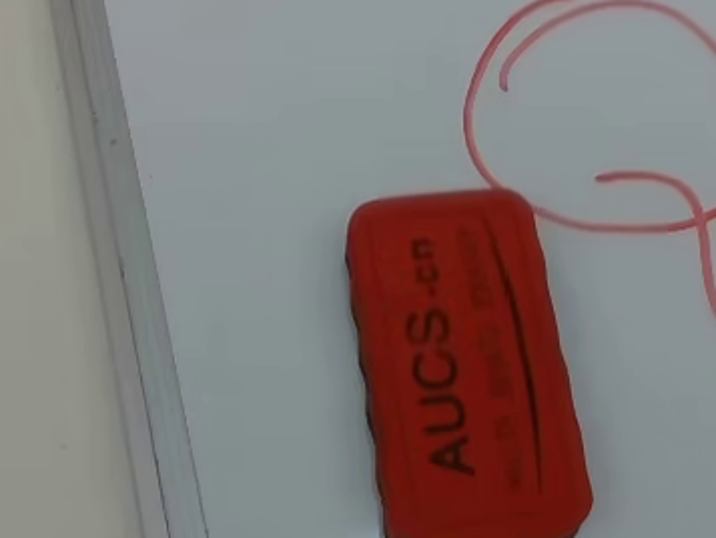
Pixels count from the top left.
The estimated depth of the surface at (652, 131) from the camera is 0.411 meters.
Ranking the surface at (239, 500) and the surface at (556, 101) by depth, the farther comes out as the surface at (556, 101).
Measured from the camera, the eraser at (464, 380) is 0.349 meters away.
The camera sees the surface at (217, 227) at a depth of 0.389 meters.
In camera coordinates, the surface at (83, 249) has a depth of 0.383 meters.
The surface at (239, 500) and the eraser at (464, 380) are 0.074 meters apart.
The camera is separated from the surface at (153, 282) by 0.379 meters.
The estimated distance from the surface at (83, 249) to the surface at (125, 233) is 0.014 meters.
